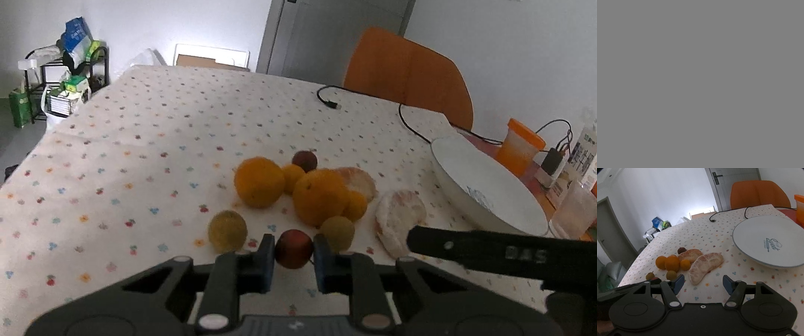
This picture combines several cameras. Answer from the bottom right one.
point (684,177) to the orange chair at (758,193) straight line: 1340 mm.
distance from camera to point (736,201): 545 mm.
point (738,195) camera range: 538 mm.
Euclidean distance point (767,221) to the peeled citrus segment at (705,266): 230 mm.
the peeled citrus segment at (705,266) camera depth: 202 mm.
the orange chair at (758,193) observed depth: 522 mm.
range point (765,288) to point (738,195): 654 mm.
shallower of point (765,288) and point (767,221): Point (765,288).
